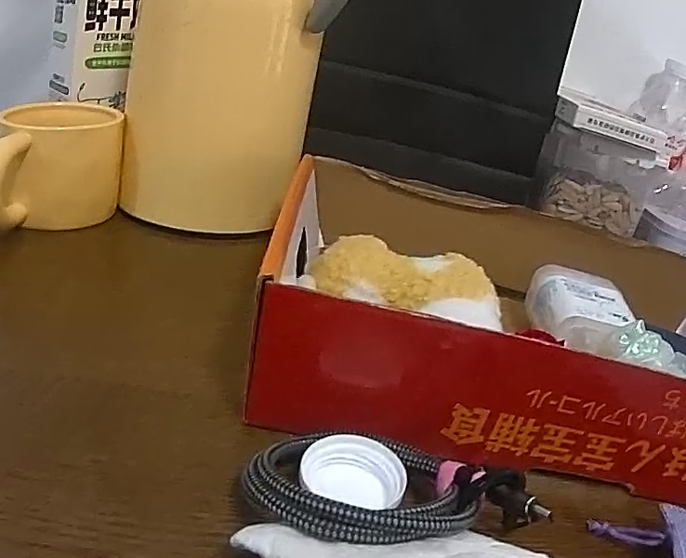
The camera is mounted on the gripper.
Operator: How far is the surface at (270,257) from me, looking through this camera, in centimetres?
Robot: about 29.1 cm
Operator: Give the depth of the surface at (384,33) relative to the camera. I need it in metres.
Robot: about 0.599 m
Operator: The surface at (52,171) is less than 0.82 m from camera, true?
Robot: yes
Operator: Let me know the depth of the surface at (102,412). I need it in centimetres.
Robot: about 29.0 cm
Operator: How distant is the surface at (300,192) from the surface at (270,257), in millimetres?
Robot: about 116 mm
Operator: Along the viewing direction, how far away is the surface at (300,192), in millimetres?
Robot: about 400 mm
